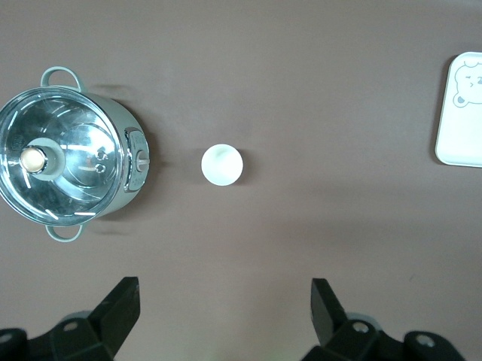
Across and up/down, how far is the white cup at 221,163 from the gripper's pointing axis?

The alignment correction needed for the white cup at 221,163 in the end effector's frame is 3.1cm left and 6.6cm up.

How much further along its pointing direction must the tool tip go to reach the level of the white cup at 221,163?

About 39.7cm, forward only.

